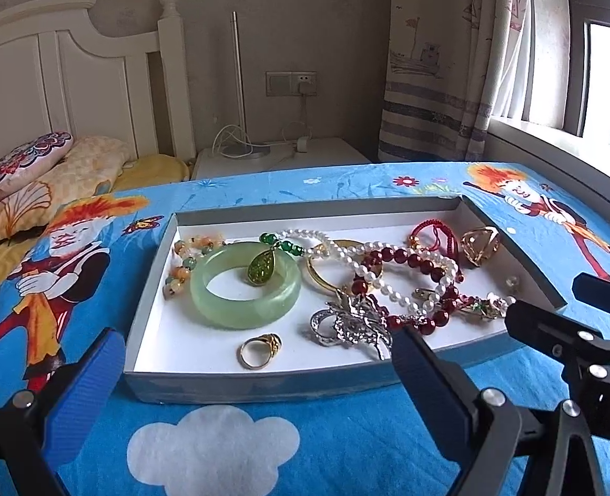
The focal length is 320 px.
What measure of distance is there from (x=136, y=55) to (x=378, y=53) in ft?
2.726

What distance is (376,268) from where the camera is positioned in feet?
0.790

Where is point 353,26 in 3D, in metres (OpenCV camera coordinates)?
(0.197, -0.759, 0.932)

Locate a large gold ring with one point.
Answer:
[480, 245]

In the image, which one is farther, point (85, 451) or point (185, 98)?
point (185, 98)

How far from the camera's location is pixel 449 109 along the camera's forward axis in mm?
769

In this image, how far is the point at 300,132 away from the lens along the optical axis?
109.9 centimetres

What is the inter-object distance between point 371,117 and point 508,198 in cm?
84.8

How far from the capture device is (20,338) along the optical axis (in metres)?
0.170

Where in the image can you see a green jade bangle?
(245, 288)

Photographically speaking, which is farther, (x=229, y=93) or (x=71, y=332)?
(x=229, y=93)

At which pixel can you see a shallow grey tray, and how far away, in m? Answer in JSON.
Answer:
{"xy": [291, 208], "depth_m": 0.289}

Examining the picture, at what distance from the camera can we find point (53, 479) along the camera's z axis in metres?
0.035

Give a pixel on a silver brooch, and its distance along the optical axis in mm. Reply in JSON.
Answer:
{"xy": [349, 324], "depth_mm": 197}

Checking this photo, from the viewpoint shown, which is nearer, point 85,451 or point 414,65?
point 85,451

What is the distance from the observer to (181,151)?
992mm

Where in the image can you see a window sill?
[575, 156]

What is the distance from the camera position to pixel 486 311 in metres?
0.202

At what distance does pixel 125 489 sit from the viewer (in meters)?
0.108

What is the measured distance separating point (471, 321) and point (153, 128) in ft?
3.462

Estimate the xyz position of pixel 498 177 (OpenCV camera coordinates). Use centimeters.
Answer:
(32.5, -11.2, 46.2)

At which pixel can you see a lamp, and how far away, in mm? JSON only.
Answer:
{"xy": [244, 145], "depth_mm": 981}

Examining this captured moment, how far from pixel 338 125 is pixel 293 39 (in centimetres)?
35.1
